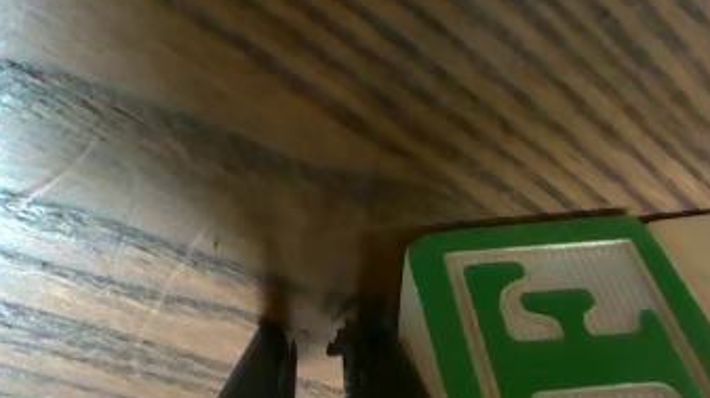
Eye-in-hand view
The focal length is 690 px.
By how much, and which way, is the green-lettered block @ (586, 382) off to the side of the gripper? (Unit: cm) right 3 centimetres
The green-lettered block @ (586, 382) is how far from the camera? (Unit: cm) approximately 7 centimetres
